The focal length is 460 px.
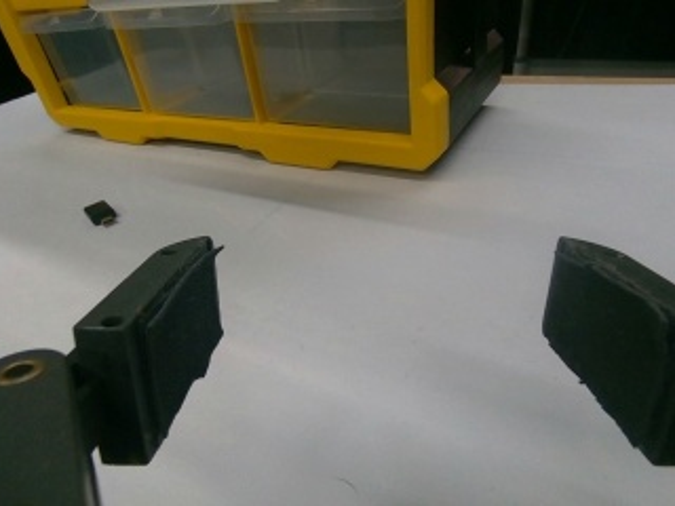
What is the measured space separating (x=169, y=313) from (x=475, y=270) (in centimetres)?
15.9

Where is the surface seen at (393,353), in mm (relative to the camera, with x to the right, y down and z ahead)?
(21, 38, 175)

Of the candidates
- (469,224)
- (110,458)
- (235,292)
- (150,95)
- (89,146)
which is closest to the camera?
(110,458)

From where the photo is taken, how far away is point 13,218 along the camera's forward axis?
0.311 metres

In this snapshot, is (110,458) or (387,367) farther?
(387,367)

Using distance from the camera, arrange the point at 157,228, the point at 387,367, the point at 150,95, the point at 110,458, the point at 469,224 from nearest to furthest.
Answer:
the point at 110,458 < the point at 387,367 < the point at 469,224 < the point at 157,228 < the point at 150,95

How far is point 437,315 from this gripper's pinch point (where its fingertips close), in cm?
8.4

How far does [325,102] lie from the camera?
29.2 cm

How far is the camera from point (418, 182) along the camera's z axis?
0.280 metres

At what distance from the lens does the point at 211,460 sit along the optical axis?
0.486ft

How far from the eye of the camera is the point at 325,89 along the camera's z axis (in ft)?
0.942

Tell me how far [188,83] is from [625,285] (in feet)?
1.107

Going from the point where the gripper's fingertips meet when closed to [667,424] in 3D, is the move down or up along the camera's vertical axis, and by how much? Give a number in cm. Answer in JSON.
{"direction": "down", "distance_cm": 2.0}

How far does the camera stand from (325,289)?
21.0 cm

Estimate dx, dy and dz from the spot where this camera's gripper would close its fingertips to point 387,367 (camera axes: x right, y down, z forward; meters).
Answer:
(0.008, 0.036, 0.058)

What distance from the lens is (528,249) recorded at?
0.214m

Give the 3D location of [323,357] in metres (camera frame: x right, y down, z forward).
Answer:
(-0.005, 0.040, 0.178)

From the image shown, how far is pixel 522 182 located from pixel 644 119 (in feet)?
0.425

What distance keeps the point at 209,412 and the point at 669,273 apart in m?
0.194

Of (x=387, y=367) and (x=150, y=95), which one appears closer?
(x=387, y=367)

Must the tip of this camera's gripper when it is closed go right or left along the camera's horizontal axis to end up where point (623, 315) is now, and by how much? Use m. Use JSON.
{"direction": "right", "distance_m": 0.038}

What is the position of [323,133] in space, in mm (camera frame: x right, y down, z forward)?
(-9, -77, 297)

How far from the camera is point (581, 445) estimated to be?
13.7 centimetres

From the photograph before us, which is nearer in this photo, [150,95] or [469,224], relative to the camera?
[469,224]

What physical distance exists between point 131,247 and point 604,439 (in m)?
0.241

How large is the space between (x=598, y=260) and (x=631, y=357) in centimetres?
2.0

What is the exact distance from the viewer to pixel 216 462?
14.8cm
